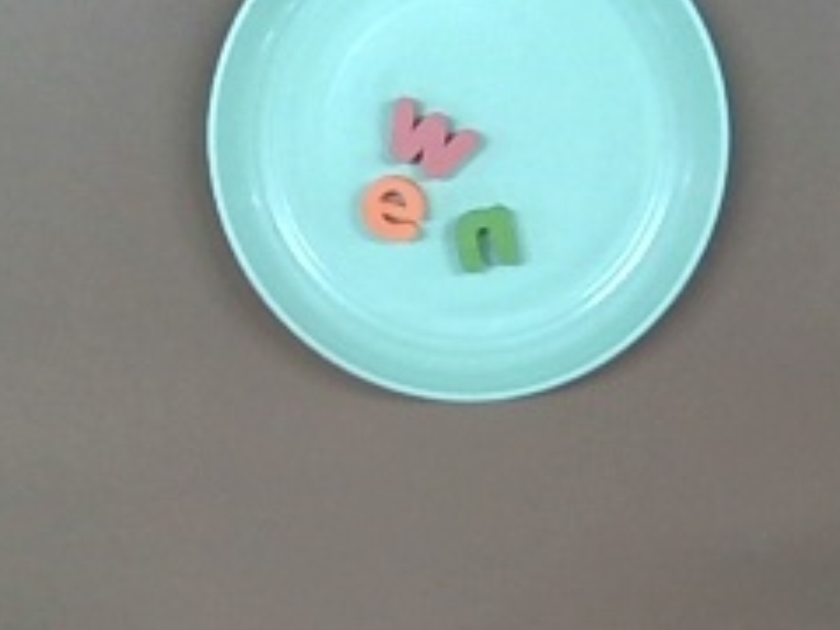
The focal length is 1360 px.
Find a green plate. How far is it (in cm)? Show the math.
Location: (565, 1)
Opposite edges: (204, 138), (729, 138)
Span in pixels = 729 - 204 = 525 px
Actual span ≈ 20.0 cm
Depth = focal length × actual span / span in pixels = 1360 × 20.0 / 525 = 51.8 cm
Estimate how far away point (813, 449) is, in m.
0.569
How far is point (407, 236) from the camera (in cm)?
54.0
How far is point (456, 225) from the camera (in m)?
0.541
